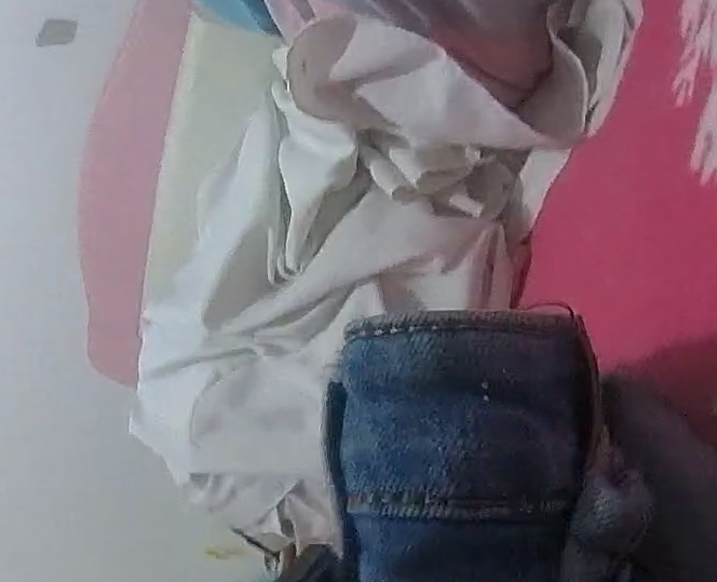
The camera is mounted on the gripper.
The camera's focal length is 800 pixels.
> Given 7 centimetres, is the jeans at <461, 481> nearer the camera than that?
No
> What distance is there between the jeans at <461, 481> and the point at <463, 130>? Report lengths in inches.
12 inches
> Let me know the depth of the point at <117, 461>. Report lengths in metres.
1.64 metres
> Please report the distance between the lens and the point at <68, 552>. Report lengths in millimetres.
1704 millimetres
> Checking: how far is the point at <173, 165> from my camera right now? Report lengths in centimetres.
141 centimetres
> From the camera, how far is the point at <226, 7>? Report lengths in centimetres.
67 centimetres
